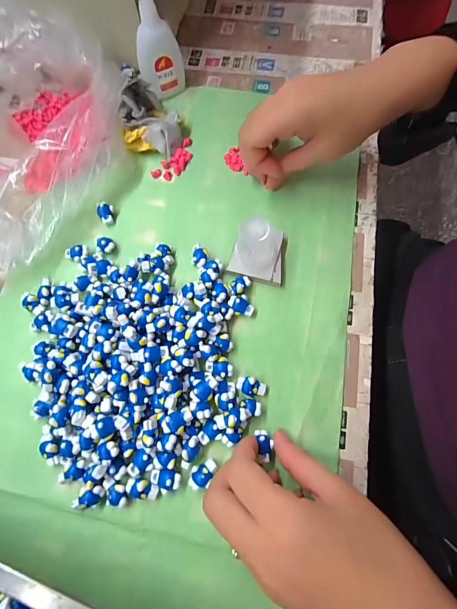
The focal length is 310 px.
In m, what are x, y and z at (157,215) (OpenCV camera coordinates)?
(-0.068, -0.085, 0.295)

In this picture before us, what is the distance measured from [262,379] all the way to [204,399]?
0.048m

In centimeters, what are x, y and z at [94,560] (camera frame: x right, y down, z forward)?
(-9.0, 17.3, 20.9)

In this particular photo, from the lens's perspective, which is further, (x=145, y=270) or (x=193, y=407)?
(x=145, y=270)

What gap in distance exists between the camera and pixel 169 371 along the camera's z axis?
226 mm

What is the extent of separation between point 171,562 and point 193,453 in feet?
0.231

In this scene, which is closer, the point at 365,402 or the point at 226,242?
the point at 365,402

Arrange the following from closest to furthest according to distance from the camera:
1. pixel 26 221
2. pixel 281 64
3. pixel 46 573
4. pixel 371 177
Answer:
1. pixel 46 573
2. pixel 26 221
3. pixel 371 177
4. pixel 281 64

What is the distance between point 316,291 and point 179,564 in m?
0.219

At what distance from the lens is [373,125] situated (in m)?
0.238

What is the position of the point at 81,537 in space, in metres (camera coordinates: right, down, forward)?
(-0.102, 0.161, 0.214)

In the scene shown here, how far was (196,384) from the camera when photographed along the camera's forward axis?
0.757ft

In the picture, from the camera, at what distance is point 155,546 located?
0.211m

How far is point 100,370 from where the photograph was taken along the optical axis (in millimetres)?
223

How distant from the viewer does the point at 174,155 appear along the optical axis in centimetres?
31.4

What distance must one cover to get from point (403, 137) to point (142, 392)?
0.314 metres

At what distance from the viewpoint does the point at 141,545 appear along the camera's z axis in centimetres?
21.2

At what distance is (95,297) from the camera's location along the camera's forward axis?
25.3 cm

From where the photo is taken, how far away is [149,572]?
206 millimetres

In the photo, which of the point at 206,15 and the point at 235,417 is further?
the point at 206,15

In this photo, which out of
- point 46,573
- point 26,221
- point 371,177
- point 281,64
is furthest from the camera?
point 281,64

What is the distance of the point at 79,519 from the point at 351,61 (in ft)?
1.655

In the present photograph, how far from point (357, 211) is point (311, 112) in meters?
0.102
